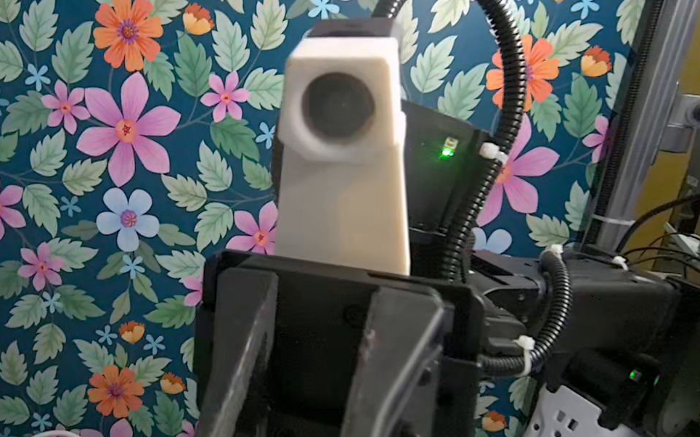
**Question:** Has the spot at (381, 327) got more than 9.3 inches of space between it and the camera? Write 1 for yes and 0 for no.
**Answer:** 0

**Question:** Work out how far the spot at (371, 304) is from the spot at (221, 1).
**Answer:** 21.9 inches.

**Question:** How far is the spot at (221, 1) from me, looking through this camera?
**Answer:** 23.8 inches.

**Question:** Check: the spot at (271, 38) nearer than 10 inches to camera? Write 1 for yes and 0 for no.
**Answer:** 0

